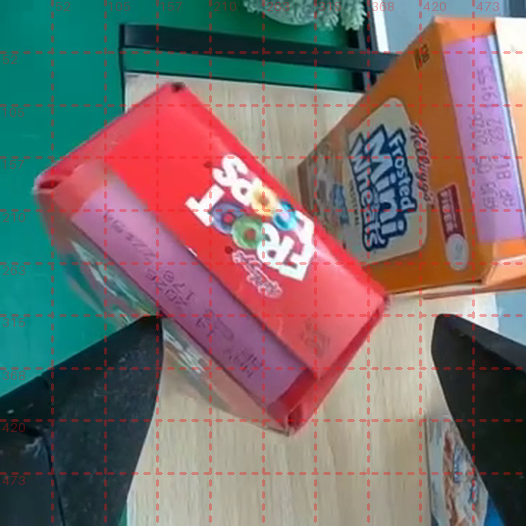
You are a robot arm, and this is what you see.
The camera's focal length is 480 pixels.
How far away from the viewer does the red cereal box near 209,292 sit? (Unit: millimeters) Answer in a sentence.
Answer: The estimated depth of the red cereal box near 209,292 from the camera is 101 mm.
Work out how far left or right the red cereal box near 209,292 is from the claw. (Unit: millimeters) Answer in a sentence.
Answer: The sideways correction needed to align the end effector with the red cereal box near 209,292 is 22 mm left.
